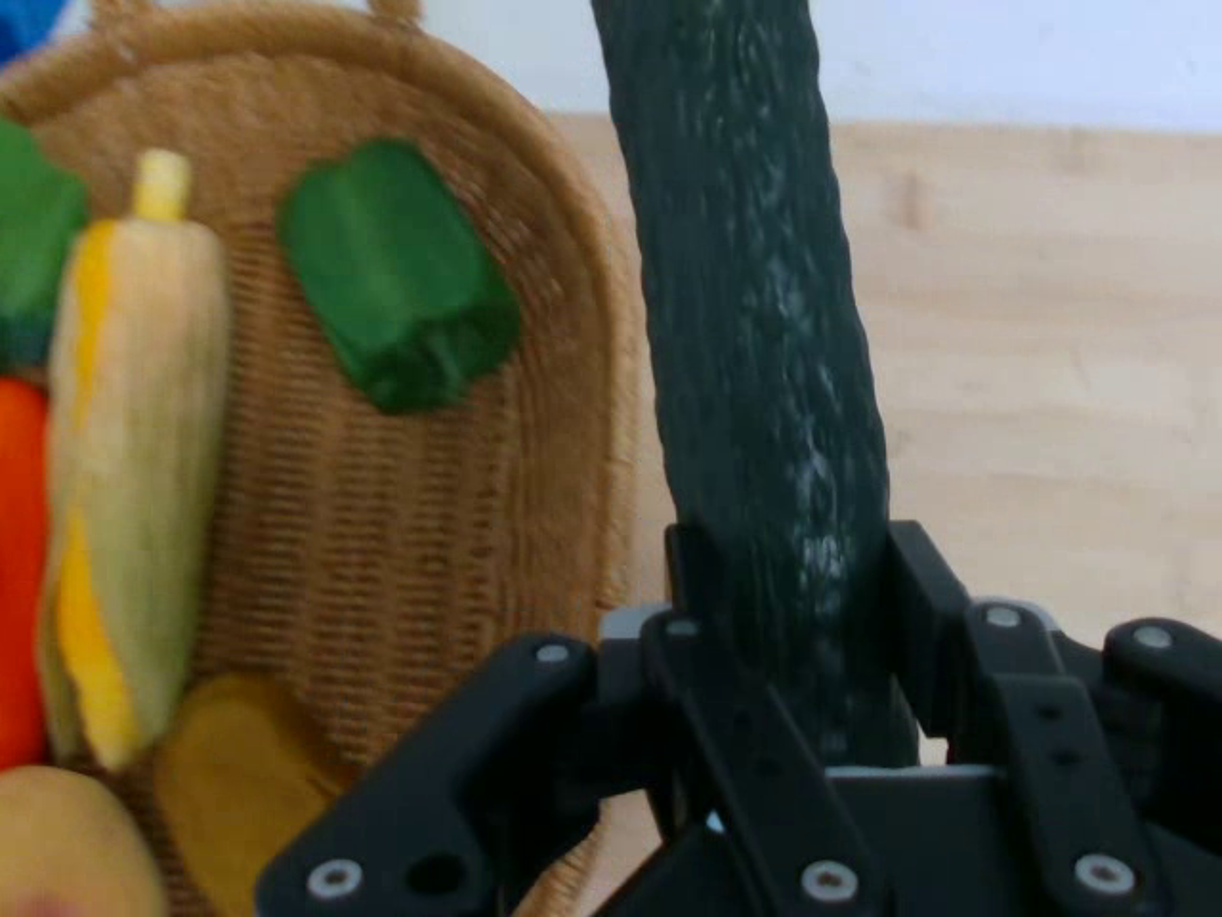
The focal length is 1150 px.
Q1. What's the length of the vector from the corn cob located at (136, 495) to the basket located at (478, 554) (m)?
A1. 0.114 m

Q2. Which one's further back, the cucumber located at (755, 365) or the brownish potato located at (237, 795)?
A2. the brownish potato

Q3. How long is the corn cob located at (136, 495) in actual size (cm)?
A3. 20.7 cm

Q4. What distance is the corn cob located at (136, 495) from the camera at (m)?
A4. 0.368 m

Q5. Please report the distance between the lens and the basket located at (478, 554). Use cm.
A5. 41.4 cm

